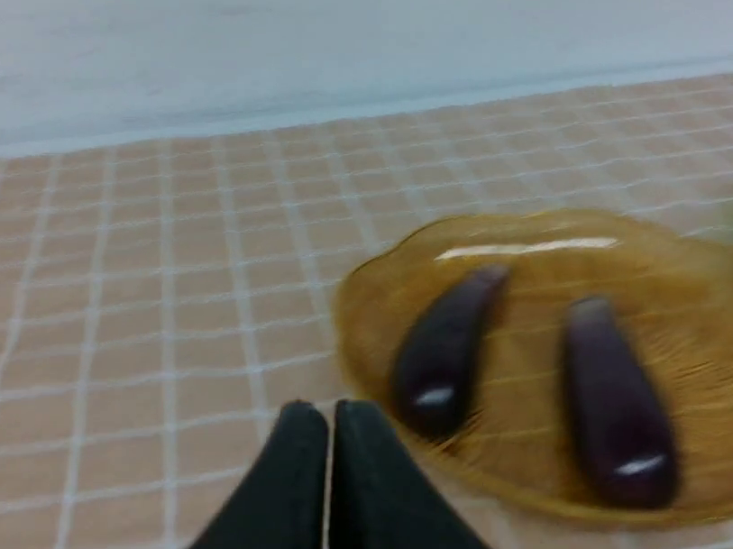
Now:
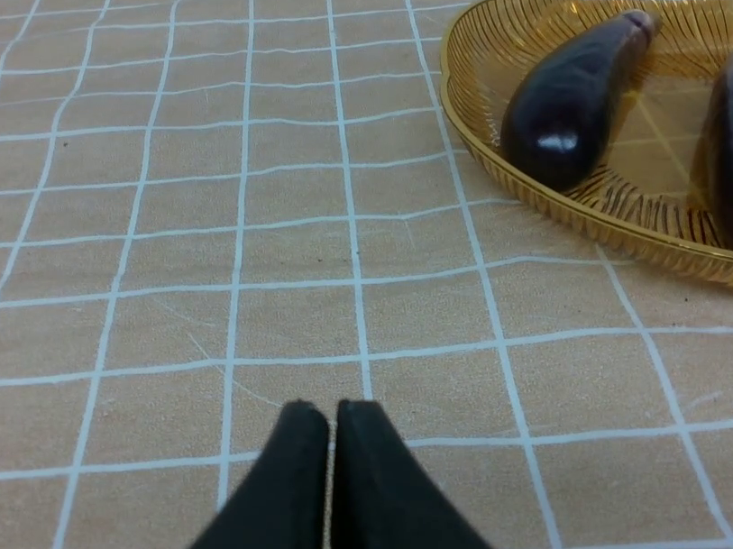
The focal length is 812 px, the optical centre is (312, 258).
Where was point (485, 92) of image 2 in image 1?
[371, 343]
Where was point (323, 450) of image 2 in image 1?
on the gripper
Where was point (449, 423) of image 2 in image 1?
out of view
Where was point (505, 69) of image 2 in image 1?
[388, 317]
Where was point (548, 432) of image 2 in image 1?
out of view
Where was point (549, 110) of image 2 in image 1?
[424, 368]
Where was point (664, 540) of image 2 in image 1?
out of view
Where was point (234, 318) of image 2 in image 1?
out of view
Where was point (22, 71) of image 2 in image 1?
out of view
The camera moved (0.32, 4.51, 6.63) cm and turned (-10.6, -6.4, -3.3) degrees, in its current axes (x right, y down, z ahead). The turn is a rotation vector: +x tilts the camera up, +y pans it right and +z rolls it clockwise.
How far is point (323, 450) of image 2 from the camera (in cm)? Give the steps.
Same point in image 1: it moves with the camera, so can't triangulate
Depth by eye ≈ 9.8 cm
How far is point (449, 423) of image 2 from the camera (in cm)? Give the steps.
Same point in image 1: out of view, so can't triangulate
Depth by eye ≈ 26.8 cm
